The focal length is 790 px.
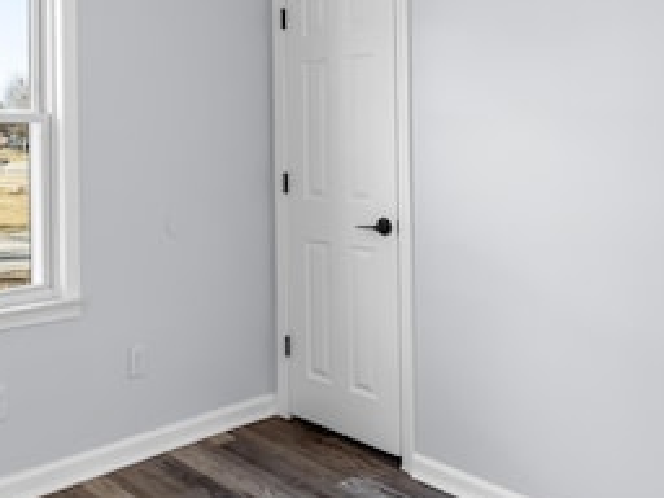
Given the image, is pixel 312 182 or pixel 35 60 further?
pixel 312 182

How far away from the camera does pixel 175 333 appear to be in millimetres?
3501

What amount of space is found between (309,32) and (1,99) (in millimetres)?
1441

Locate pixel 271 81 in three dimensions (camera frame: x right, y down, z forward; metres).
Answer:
(-0.30, -0.82, 3.76)

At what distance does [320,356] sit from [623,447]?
137 centimetres

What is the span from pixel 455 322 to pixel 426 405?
0.38 m

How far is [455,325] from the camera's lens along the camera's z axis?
3.26 m

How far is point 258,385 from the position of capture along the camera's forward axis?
3.91 m

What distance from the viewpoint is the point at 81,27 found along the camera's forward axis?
297 centimetres

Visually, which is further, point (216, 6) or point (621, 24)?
point (216, 6)

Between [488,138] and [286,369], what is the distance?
5.16ft

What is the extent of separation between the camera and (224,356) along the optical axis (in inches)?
147

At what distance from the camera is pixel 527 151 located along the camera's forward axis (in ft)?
9.66

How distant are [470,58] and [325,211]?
100cm

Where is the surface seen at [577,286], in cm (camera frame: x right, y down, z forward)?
(82, 11, 290)

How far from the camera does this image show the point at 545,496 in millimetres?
3086

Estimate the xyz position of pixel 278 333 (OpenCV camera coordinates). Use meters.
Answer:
(-0.28, 0.40, 3.94)

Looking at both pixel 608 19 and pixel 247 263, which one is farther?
pixel 247 263

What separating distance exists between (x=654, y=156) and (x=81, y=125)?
2054 mm

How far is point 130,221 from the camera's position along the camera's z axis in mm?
3263

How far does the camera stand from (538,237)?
296 centimetres
